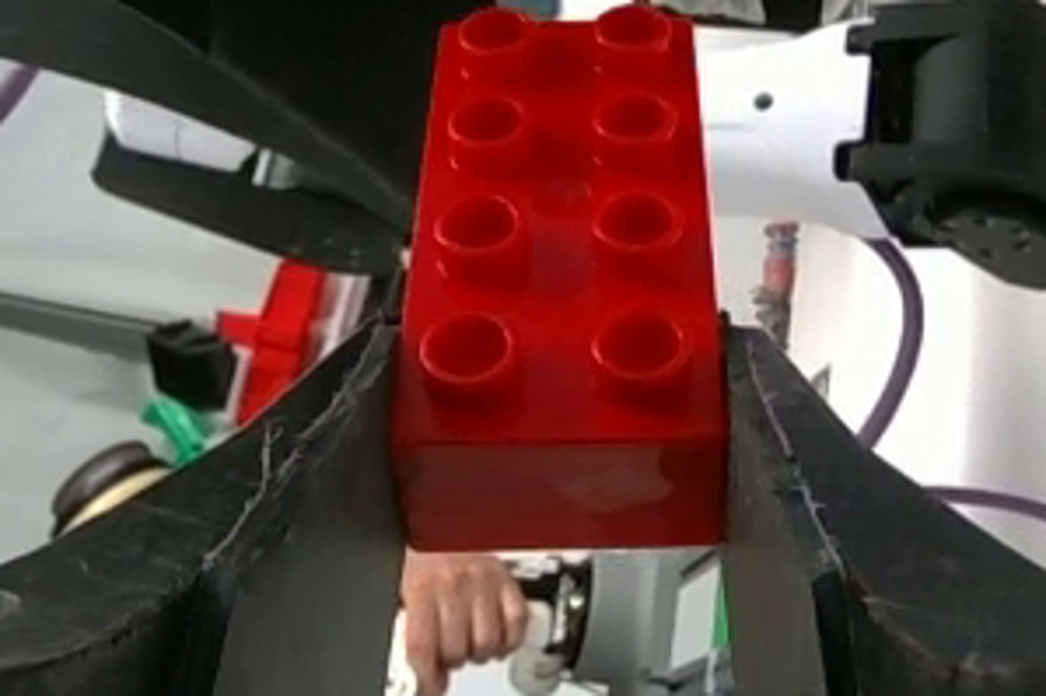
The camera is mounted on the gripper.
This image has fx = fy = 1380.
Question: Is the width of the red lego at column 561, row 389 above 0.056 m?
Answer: nope

